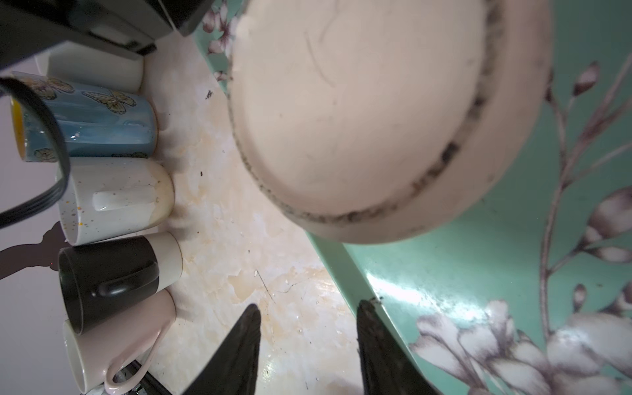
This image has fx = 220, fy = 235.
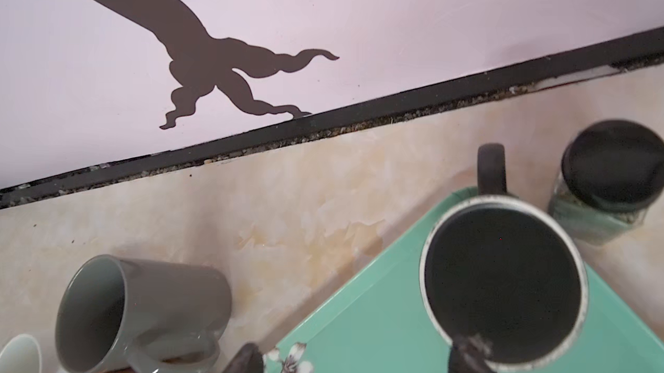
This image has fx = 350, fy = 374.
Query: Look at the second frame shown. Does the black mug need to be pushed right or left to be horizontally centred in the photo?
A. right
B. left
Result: B. left
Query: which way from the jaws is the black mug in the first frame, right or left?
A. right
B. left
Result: B. left
